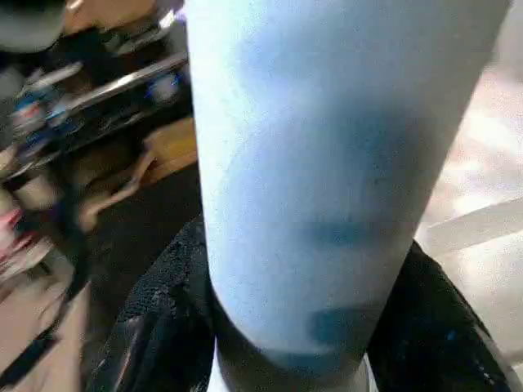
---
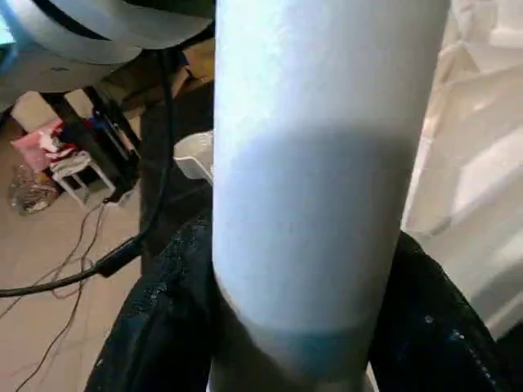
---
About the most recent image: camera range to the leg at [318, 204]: 0.06 m
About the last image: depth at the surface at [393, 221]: 0.07 m
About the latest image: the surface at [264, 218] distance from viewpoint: 0.06 m
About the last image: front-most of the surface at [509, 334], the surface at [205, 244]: the surface at [205, 244]
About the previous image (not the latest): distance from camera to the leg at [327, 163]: 0.05 m
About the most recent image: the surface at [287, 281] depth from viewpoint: 0.06 m
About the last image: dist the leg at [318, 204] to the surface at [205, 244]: 0.03 m
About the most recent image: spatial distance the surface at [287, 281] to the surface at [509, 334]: 0.19 m
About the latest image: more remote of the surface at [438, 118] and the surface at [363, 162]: the surface at [438, 118]
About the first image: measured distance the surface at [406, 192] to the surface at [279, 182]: 0.02 m
